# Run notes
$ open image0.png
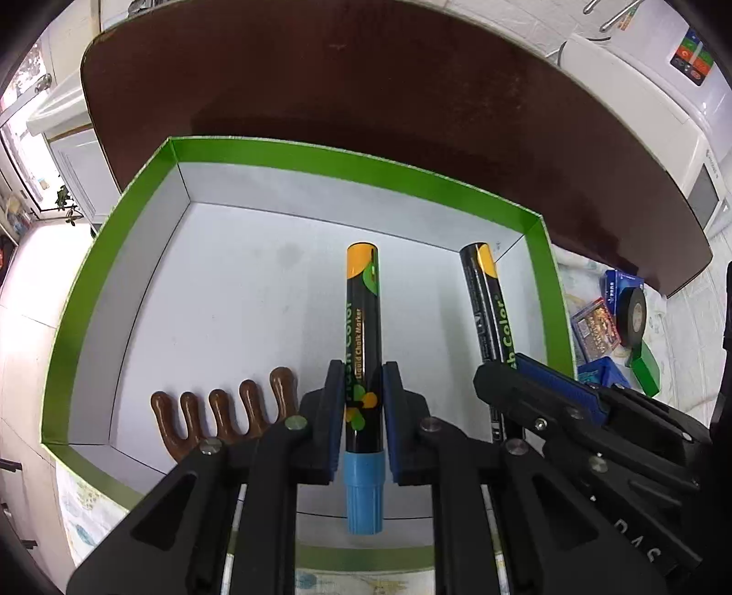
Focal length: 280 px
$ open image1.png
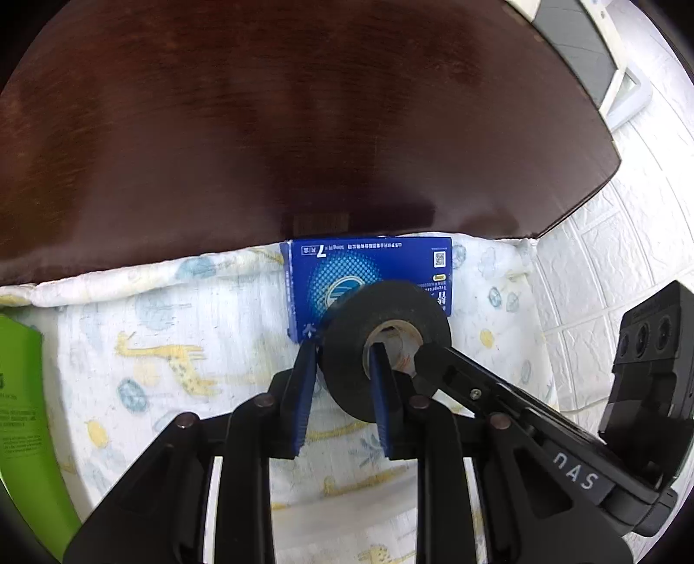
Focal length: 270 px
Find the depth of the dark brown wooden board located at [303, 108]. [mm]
67 mm.
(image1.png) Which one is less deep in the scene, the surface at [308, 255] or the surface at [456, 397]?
The surface at [456, 397].
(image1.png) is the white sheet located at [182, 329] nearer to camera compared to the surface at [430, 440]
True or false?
False.
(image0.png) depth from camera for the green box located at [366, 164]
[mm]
151 mm.
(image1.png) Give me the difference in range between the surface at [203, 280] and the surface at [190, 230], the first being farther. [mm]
24 mm.
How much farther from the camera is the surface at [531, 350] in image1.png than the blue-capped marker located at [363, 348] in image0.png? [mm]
99 mm.
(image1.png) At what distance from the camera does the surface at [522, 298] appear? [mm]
235 mm.
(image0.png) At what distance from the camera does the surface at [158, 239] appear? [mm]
154 mm.
